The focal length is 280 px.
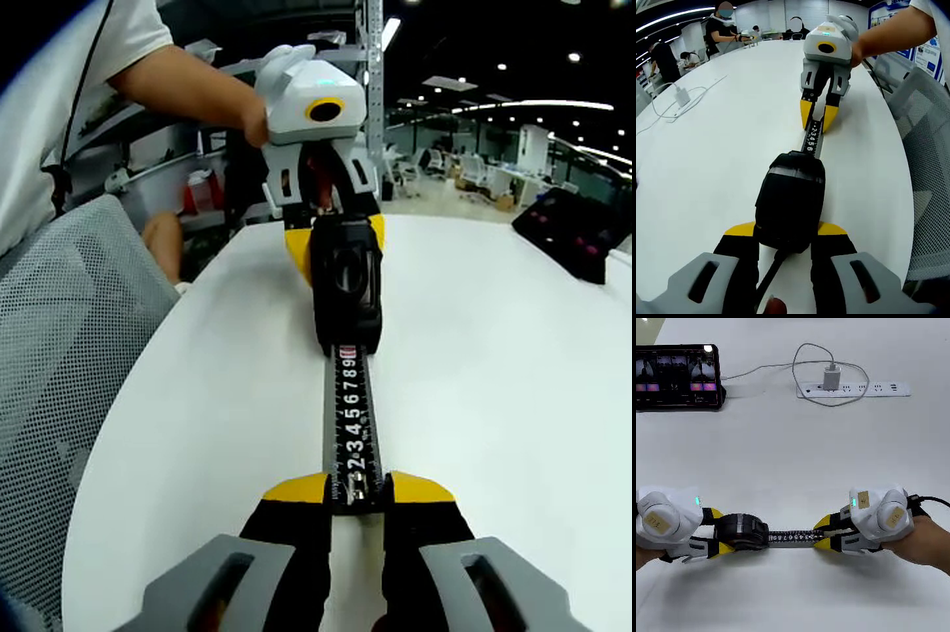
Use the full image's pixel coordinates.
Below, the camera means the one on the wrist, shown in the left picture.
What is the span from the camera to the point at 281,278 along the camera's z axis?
32.8 cm

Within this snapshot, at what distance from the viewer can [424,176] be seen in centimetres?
442.8

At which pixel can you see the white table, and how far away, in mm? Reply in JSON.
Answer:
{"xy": [526, 396], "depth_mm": 145}

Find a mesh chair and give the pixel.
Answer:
[26,396]

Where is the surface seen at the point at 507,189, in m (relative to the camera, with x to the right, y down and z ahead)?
(2.808, -2.012, 3.197)

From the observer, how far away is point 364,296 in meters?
0.185

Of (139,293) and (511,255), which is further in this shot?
(511,255)

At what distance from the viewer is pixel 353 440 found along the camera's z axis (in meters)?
0.122

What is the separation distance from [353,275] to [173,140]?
276.0cm

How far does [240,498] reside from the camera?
0.399 ft

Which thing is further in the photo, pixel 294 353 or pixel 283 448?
pixel 294 353

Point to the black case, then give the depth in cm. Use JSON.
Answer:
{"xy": [345, 282], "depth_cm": 18.3}

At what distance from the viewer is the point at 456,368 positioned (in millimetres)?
181

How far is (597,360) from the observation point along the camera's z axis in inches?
6.07

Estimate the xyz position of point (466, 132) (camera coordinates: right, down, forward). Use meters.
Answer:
(2.728, -3.691, 3.979)

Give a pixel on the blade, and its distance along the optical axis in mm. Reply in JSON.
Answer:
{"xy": [351, 415], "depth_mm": 139}

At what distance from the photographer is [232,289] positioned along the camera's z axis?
0.318 metres

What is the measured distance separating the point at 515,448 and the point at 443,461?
4.8 cm

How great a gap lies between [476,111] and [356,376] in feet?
19.842

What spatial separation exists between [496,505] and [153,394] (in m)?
0.243
